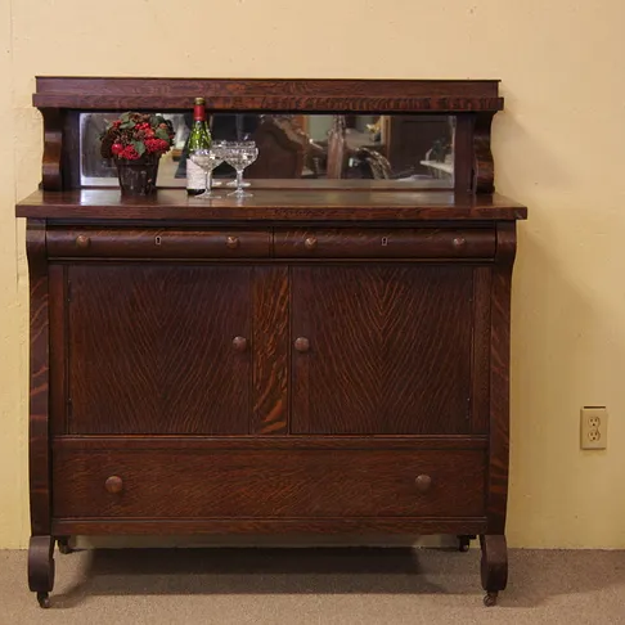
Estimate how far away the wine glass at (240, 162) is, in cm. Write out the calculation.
Endpoints: (239, 141), (239, 198)
Physical size ≈ 14.0 cm
Size in pixels = 198 − 141 = 57 px
Focal length ≈ 1290 px
Depth = focal length × physical size ÷ size in pixels = 1290 × 14.0 ÷ 57 = 316.8 cm
